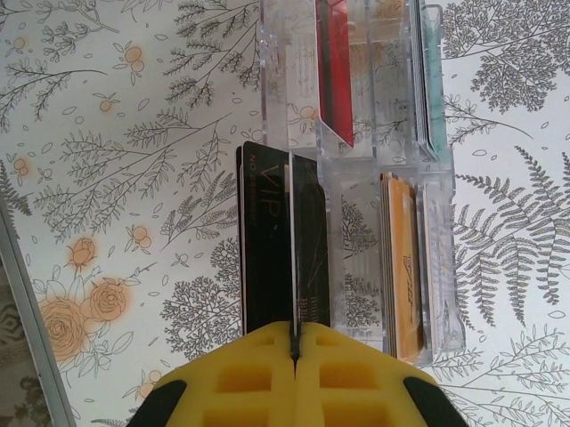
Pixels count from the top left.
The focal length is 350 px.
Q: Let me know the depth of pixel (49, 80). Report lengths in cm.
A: approx. 26.0 cm
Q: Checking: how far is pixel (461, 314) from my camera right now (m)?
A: approx. 0.217 m
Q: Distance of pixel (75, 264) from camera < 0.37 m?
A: yes
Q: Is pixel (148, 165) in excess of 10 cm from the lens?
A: yes
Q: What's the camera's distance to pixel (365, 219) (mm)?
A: approx. 226 mm
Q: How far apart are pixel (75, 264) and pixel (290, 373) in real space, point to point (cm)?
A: approx. 23.7 cm
